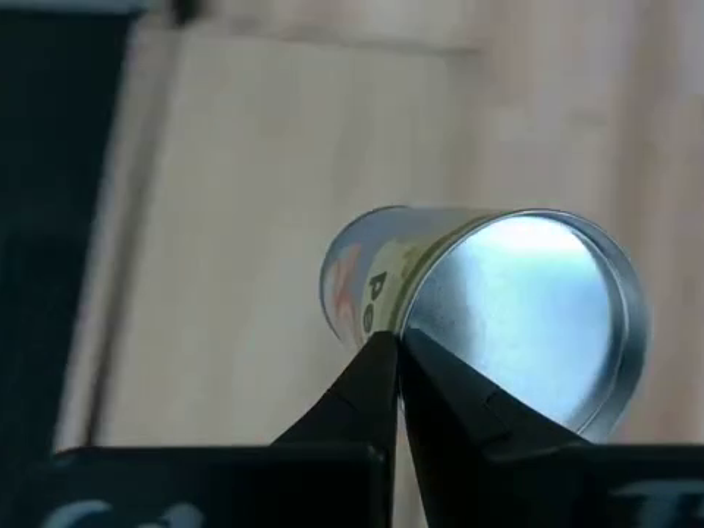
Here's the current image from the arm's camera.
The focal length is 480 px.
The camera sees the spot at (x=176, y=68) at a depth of 0.334 m.
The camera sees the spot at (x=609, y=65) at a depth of 0.353 m.
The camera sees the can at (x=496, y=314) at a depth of 0.128 m.
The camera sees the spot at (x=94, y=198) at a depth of 0.355 m.
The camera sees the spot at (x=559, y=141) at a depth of 0.350 m.
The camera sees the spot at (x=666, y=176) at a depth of 0.343 m.
